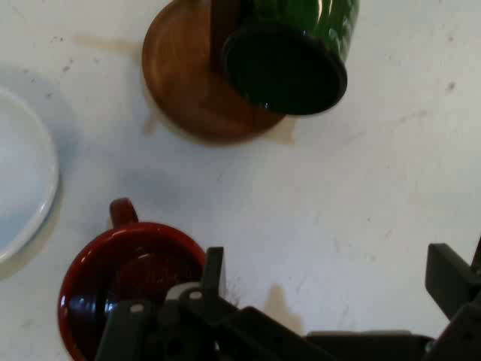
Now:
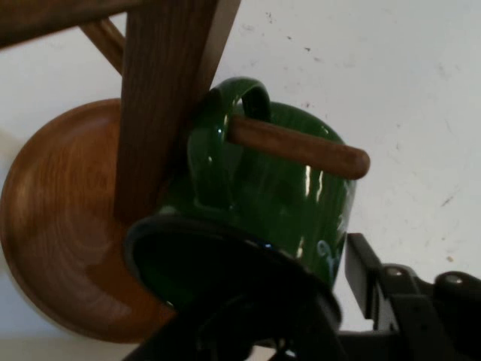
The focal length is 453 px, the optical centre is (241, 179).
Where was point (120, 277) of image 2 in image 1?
[226, 106]
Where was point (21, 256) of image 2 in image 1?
[166, 106]
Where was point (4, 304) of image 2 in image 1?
[166, 137]
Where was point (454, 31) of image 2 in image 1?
out of view
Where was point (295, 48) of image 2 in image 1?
out of view
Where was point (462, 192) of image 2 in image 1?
out of view
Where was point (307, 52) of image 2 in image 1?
out of view
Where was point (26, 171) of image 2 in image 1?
[151, 56]
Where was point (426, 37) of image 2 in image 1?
out of view
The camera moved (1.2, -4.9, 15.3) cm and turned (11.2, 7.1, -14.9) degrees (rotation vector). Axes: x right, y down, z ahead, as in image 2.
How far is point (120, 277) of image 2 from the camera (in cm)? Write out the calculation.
In image 1: (226, 106)
Lens distortion: small
Without the rotation = (226, 106) rotated by (-11.2, -7.1, 14.9) degrees = (178, 185)
Disparity in y = 185 - 277 = -92 px
Pixels from centre = 185 - 179 = 6 px
Depth = (focal length * move down - pixels from centre * move ahead) / disparity = (453 * (-4.9) - 6 * 15.3) / (-92) = (-2219.7 - 91.8) / (-92) = -2311.5 / (-92) = 25.1 cm
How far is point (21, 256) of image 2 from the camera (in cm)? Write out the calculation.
In image 1: (166, 106)
Lens distortion: small
Without the rotation = (166, 106) rotated by (-11.2, -7.1, 14.9) degrees = (119, 169)
Disparity in x = 119 - 21 = 98 px
Pixels from centre = 119 - 241 = -122 px
Depth = (focal length * move right - pixels from centre * move ahead) / disparity = (453 * 1.2 - (-122) * 15.3) / 98 = (543.6 - (-1866.6)) / 98 = 2410.2 / 98 = 24.6 cm
